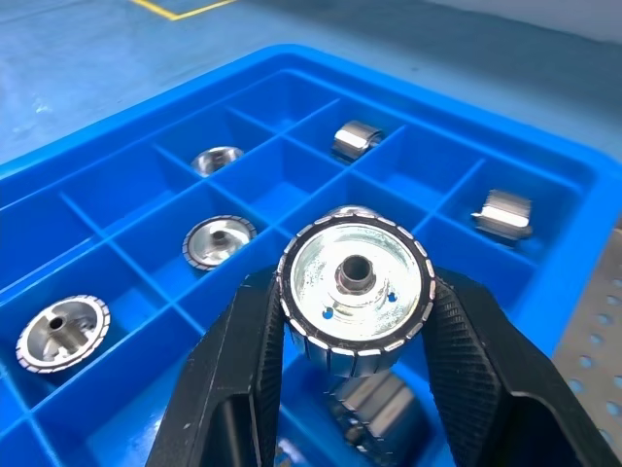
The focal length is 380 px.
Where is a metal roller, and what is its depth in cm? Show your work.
Pixel: (355, 282)
Endpoints: (303, 352), (400, 228)
Apparent size = √((400 - 303)² + (352 - 228)²) = 157 px
Real size ≈ 3.7 cm
Depth = focal length × real size / apparent size = 380 × 3.7 / 157 = 9.0 cm
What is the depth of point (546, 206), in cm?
19.3
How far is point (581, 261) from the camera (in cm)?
14.2
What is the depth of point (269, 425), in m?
0.07
